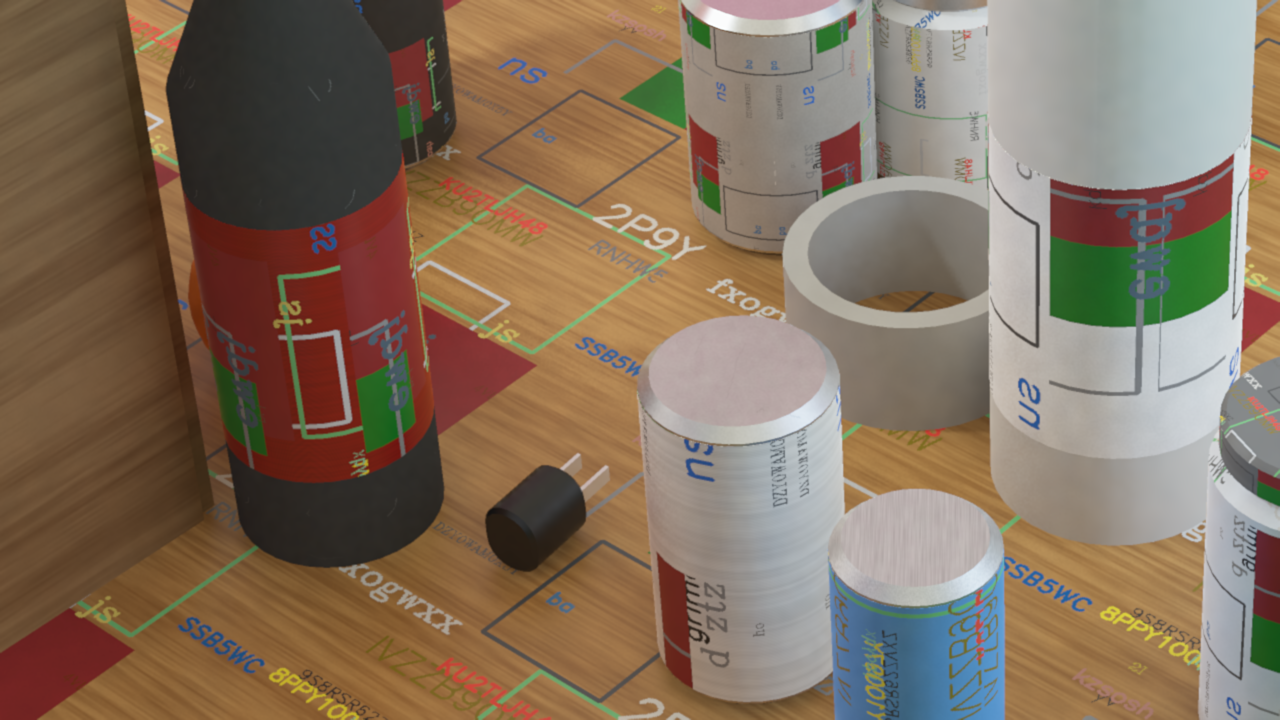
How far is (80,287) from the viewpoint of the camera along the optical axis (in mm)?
1264

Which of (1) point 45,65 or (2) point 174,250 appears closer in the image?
(1) point 45,65

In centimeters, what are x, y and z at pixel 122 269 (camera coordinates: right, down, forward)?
(-17.7, -3.1, 127.5)

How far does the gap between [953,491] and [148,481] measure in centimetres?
28.9

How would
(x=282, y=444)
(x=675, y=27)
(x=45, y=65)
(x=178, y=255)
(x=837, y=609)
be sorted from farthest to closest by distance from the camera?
(x=675, y=27) → (x=178, y=255) → (x=282, y=444) → (x=45, y=65) → (x=837, y=609)

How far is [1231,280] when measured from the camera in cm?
126.8

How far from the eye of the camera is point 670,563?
1.236 meters

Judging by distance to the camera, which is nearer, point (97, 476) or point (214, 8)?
point (214, 8)

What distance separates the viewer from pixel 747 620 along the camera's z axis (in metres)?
1.236

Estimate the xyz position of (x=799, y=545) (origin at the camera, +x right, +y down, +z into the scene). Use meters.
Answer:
(0.052, 0.061, 1.222)

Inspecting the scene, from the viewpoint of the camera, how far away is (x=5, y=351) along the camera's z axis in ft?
4.104

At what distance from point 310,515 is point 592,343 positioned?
0.158m

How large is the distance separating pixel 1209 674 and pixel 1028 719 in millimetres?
70

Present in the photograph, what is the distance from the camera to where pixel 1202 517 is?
132.2 cm

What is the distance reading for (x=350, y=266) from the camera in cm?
125.7

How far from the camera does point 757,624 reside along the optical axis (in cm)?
123.7

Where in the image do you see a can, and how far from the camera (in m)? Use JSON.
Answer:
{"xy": [742, 505], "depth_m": 1.205}

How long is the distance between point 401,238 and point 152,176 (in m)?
0.088
